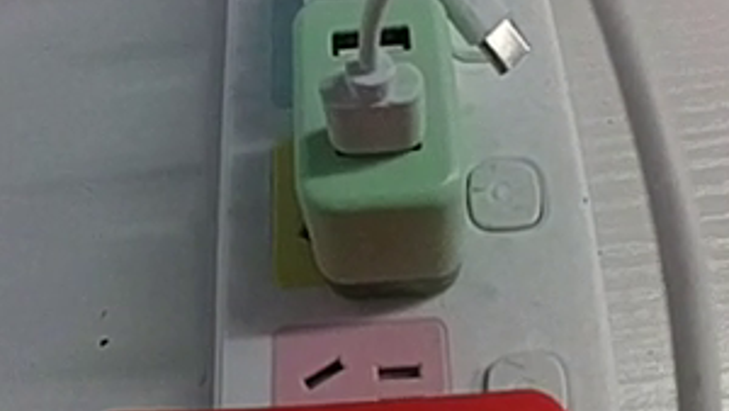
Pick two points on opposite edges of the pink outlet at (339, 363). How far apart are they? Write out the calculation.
Actual size ~ 3.4 cm
Edges: (273, 368), (448, 355)
Apparent size = sqrt((448 - 273)**2 + (368 - 355)**2) = 175 px
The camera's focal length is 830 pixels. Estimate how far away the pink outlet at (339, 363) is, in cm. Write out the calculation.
Depth = focal length * actual size / apparent size = 830 * 3.4 / 175 = 16.1 cm
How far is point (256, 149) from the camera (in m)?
0.18
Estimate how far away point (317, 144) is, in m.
0.13
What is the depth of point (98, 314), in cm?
20.1
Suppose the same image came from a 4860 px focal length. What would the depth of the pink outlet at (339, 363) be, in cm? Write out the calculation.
Depth = focal length * actual size / apparent size = 4860 * 3.4 / 175 = 94.4 cm
